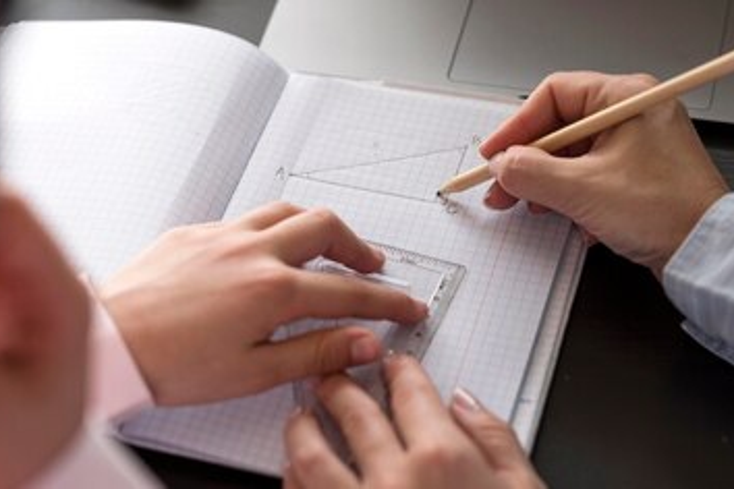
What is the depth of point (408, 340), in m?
0.772
